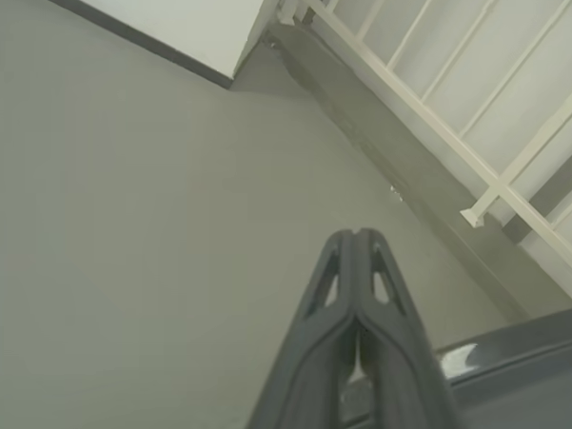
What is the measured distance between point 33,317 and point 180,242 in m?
0.258

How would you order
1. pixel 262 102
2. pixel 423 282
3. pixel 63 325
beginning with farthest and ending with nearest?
pixel 262 102, pixel 423 282, pixel 63 325

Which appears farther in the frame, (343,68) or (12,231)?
(343,68)

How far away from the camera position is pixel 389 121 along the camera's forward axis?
52.00 inches

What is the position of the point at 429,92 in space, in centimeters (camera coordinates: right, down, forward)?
(38.1, -32.1, 116.1)

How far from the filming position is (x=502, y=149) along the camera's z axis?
105.5cm

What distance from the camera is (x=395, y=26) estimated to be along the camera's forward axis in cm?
120.0

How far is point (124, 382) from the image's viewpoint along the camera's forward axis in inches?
28.55

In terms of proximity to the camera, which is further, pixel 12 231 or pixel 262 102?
pixel 262 102

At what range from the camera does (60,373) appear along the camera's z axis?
2.328ft

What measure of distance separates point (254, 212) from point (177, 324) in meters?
0.314

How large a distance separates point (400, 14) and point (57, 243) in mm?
958

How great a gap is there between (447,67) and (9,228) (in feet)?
3.214

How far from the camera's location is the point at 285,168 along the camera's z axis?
1.197 m

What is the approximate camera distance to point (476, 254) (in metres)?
1.049

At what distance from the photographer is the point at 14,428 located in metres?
0.647

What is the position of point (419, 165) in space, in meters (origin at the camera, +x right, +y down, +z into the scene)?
(0.365, -0.128, 1.221)
